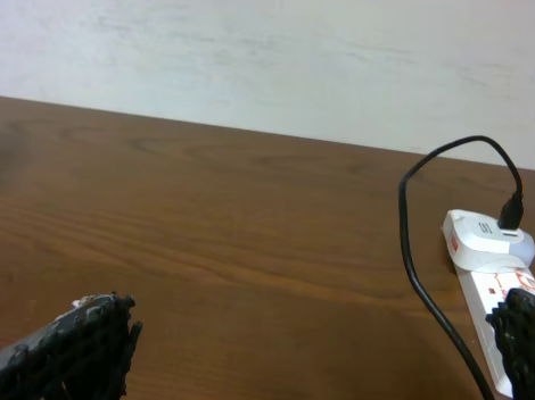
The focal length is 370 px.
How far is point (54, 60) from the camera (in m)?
0.612
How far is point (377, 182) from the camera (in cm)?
50.7
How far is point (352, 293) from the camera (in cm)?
32.9
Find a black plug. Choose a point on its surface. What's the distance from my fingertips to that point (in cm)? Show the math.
Where the fingertips would meet: at (305, 329), depth: about 9.5 cm
Black plug: at (512, 210), depth: about 33.2 cm
Forward = object depth - fingertip depth = 33.2 - 9.5 = 23.7 cm
Right of the fingertips: about 18.7 cm
Down from the fingertips: about -1.9 cm
Distance = sqrt(forward^2 + right^2 + down^2) = sqrt(23.7^2 + 18.7^2 + (-1.9)^2) = 30.2 cm
